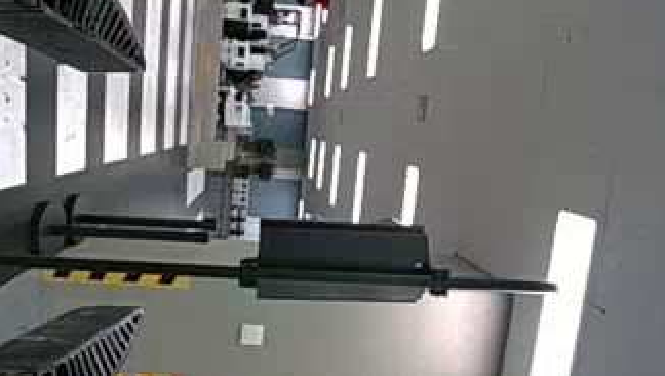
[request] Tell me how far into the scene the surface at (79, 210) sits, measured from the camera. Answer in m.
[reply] 2.5 metres.
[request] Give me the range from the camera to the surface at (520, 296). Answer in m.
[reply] 2.6 metres.
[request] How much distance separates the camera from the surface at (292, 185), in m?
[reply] 11.4 metres.
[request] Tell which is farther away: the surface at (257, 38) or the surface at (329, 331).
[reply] The surface at (257, 38).
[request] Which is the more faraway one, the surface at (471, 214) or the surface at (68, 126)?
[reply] The surface at (471, 214).
